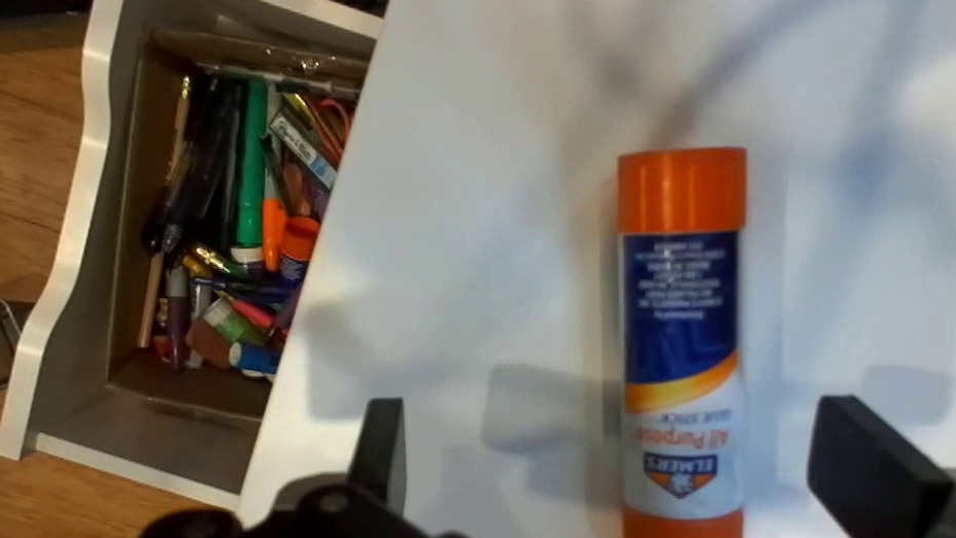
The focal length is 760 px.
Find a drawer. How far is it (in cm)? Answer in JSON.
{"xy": [128, 430], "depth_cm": 53.6}
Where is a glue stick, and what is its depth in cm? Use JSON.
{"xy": [682, 186], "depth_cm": 15.7}
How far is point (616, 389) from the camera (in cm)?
18.8
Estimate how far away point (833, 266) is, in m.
0.180
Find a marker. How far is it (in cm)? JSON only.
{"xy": [247, 253], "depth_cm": 54.5}
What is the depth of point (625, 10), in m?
0.171
